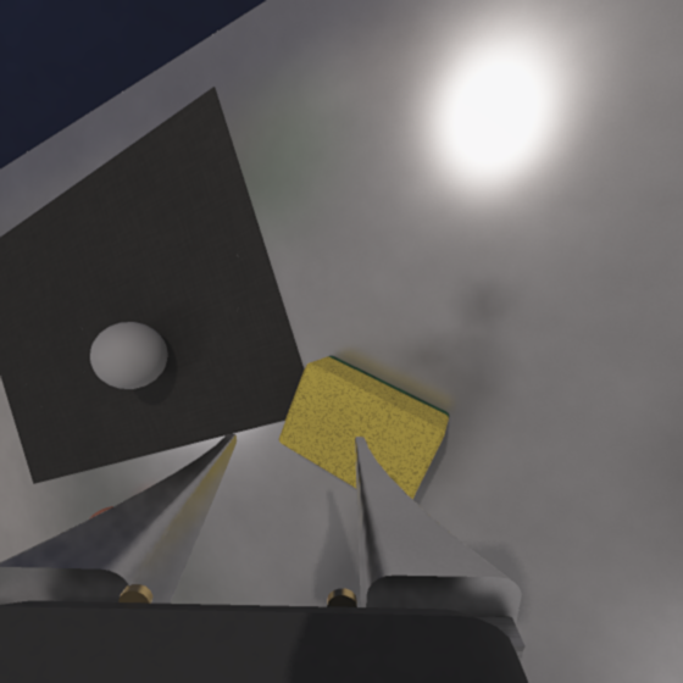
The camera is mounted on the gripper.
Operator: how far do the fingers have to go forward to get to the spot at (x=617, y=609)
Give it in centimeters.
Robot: Roughly 4.3cm ahead of the tips.
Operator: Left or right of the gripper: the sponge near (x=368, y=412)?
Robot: Looks like right.
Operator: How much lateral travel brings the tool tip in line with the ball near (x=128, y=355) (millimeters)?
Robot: For the ball near (x=128, y=355): 137mm left.
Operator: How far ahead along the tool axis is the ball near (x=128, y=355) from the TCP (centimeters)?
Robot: Approx. 13.1cm.
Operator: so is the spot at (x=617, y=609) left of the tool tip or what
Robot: Nope.
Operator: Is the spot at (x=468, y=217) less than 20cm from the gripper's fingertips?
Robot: Yep.
